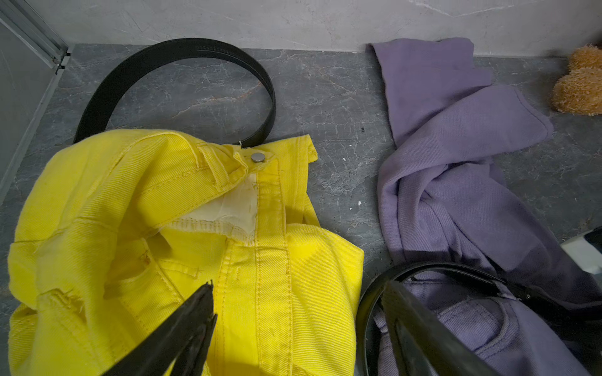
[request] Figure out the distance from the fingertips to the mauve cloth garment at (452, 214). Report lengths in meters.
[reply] 0.286 meters
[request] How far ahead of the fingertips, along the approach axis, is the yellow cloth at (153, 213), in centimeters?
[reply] 8.9 centimeters
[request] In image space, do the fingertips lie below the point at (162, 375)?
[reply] no
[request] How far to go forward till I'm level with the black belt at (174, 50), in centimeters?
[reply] 36.4 centimeters
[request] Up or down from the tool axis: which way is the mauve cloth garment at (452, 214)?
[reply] down
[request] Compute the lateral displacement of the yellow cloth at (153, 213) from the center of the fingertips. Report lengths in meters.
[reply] left: 0.129 meters
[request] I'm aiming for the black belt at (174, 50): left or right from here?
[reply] left
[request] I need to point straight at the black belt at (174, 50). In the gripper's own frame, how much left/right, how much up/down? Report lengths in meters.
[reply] left: 0.222 meters and up: 0.111 meters
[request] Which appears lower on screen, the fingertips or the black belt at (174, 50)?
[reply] the fingertips
